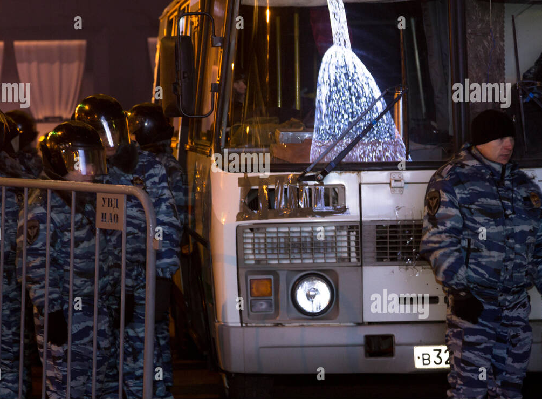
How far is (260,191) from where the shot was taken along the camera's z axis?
9.76m

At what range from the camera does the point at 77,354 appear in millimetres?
9597

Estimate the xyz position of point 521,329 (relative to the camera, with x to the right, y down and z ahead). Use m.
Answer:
(1.42, 0.73, 9.52)

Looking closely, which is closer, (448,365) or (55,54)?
(448,365)

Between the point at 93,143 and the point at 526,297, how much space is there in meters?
2.71

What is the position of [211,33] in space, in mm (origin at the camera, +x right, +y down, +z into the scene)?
(-371, -1035, 10465)

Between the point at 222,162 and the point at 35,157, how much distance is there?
5.56 m

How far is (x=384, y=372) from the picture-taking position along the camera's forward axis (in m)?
9.83

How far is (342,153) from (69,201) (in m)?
1.61

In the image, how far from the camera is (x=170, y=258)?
34.5 feet

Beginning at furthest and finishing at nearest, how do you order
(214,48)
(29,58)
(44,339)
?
1. (29,58)
2. (214,48)
3. (44,339)

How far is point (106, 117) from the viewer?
11642 millimetres

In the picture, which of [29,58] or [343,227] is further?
[29,58]

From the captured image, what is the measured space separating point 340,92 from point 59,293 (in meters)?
2.05

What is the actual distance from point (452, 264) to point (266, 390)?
179cm

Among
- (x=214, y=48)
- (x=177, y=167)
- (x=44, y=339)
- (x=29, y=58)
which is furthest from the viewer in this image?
(x=29, y=58)

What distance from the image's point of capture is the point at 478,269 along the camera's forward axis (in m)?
9.38

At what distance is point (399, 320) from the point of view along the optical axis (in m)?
9.88

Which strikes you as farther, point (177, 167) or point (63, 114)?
point (63, 114)

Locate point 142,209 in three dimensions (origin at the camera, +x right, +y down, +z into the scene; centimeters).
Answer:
(-81, 6, 1047)

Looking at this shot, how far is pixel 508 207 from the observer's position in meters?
9.43

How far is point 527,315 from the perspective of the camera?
9579 mm

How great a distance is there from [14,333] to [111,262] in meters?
1.25
